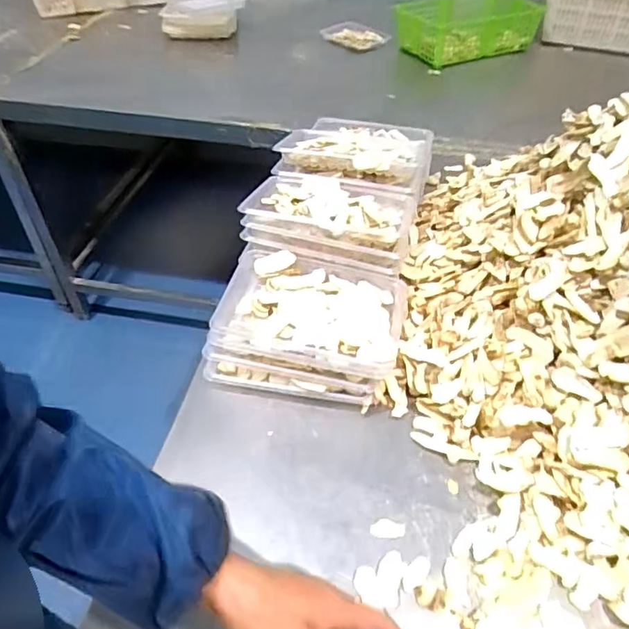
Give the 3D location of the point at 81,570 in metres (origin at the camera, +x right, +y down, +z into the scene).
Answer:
(-0.157, 0.173, 0.361)

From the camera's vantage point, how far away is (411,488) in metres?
0.574

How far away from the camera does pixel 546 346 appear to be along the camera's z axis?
0.600 metres

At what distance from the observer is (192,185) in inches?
82.54

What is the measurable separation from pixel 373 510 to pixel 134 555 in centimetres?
28.3

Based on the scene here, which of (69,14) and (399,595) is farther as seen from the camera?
(69,14)

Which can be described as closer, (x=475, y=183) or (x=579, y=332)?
(x=579, y=332)

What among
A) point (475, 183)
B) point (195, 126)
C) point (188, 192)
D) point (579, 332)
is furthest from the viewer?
point (188, 192)

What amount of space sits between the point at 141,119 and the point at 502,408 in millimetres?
1016

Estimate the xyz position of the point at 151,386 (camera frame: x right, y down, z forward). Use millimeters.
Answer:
(-567, 251, 1856)

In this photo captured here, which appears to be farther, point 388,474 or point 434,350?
point 434,350

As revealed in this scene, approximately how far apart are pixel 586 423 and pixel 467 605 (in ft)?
0.697

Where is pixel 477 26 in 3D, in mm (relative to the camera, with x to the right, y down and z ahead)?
(419, -744, 1387)

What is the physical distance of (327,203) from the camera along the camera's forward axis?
686 mm

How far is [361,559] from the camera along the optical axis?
0.517 m

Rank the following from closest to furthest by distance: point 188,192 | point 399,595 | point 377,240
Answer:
point 399,595 → point 377,240 → point 188,192

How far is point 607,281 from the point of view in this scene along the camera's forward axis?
58.1cm

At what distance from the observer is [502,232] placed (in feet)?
2.247

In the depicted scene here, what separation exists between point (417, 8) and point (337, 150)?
0.905 meters

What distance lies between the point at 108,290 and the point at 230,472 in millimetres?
1220

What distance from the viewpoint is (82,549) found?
344mm

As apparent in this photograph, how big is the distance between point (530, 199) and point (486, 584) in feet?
1.490

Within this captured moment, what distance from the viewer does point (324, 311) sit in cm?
62.7
